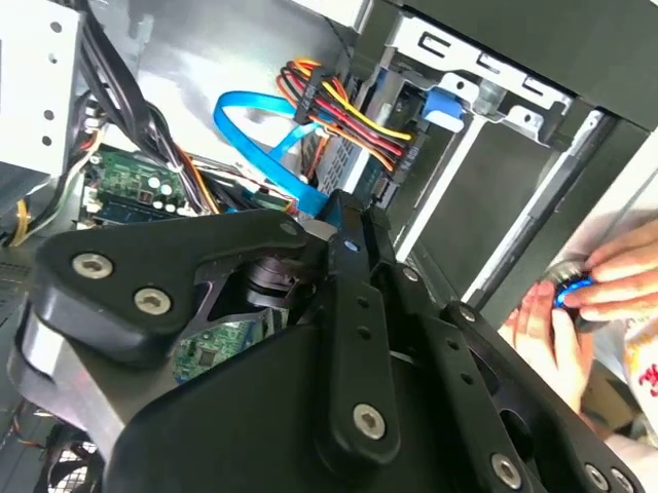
please estimate depth for point column 256, row 222

The camera is 10.6 cm from point column 256, row 222.

Point column 529, row 176 — depth?

Maybe 20.9 cm.

Depth order question: does point column 462, row 462 come after point column 51, row 71 going away from the camera?

No.

Which of point column 601, row 180 and point column 288, row 388 is the camera farther from?

My answer is point column 601, row 180.

Give me the depth of point column 43, row 15.

That's 13.0 cm.

How far is point column 462, row 462 located from point column 288, row 388?

3.1 cm

